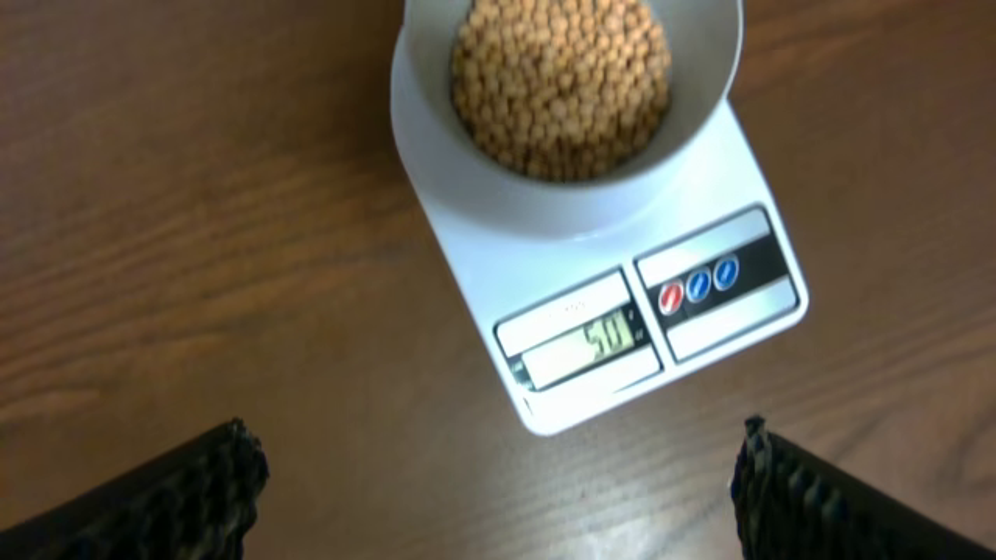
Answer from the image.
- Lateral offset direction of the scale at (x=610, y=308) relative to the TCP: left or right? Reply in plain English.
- I'm going with right.
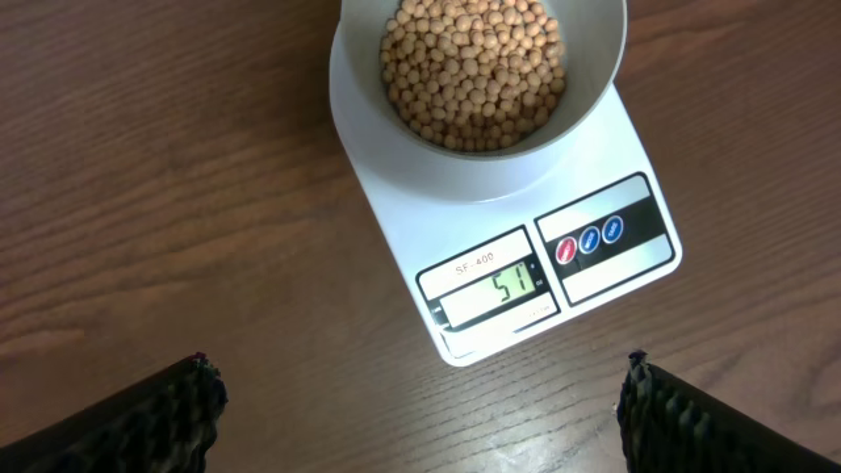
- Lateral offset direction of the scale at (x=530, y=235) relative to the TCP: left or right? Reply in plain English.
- I'm going with right.
